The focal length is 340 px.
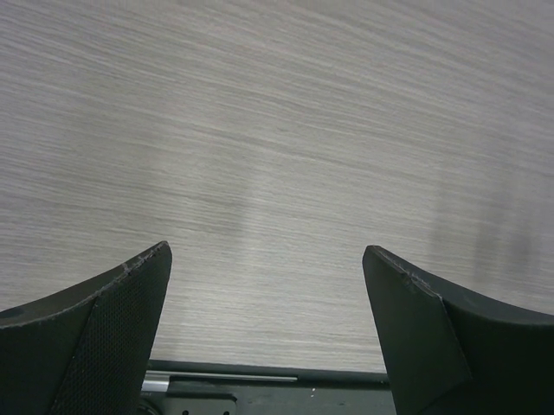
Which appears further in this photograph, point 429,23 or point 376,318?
point 429,23

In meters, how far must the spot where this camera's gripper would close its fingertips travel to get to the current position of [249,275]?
0.20

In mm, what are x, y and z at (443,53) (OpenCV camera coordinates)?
(199, -188, 404)

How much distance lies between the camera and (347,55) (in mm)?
370

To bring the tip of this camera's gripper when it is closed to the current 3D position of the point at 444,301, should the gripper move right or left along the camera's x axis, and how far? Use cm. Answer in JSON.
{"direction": "right", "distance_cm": 4.5}

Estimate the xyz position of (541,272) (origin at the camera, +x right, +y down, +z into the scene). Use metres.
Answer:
(0.358, 0.086, 0.456)

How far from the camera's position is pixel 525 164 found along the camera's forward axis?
1.454 feet

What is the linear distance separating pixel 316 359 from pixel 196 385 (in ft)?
0.42

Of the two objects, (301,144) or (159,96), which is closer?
(159,96)

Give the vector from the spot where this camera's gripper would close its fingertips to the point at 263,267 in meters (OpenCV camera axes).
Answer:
(-0.011, 0.042, 0.201)

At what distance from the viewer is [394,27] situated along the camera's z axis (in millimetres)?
386

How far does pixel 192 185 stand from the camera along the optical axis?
330 mm

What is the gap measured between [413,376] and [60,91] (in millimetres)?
341

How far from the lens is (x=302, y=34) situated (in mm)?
356

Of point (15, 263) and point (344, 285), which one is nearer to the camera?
point (15, 263)

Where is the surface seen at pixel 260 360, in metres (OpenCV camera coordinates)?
(-0.018, 0.157, 0.353)

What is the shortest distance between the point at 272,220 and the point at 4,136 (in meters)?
0.25

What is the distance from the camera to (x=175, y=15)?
32.1 centimetres

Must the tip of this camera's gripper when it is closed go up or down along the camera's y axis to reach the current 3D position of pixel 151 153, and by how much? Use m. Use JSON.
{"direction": "up", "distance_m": 0.071}

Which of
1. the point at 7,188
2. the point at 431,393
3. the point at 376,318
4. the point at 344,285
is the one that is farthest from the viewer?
the point at 344,285

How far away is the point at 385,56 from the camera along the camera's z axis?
38.3cm

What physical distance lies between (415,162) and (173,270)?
0.29 meters

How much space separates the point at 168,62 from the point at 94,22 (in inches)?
2.76

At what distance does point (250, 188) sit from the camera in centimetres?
34.5

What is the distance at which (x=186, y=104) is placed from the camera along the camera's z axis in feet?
1.07

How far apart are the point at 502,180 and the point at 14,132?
0.54m

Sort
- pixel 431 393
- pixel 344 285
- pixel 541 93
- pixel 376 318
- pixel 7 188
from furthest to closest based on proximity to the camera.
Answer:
pixel 541 93 > pixel 344 285 > pixel 7 188 > pixel 376 318 > pixel 431 393
